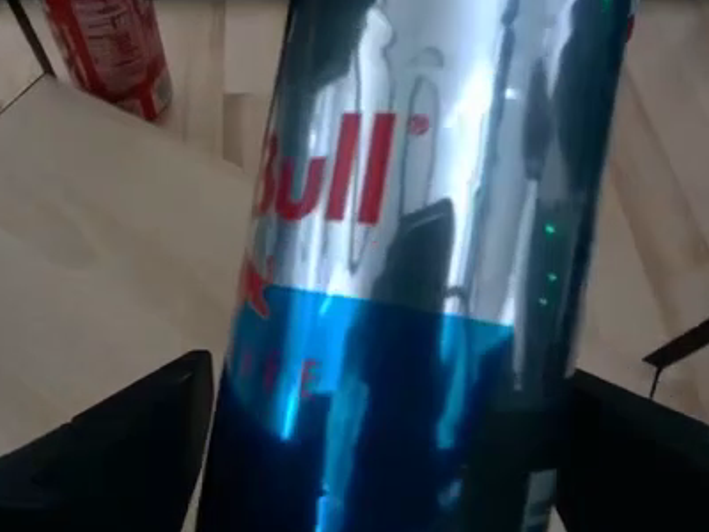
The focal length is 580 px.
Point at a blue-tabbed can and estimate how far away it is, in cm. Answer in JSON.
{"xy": [380, 486], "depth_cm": 7.3}
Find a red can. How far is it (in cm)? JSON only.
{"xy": [96, 7], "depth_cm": 32.3}
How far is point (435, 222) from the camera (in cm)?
7.4
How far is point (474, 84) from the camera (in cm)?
7.4
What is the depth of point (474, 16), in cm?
7.4
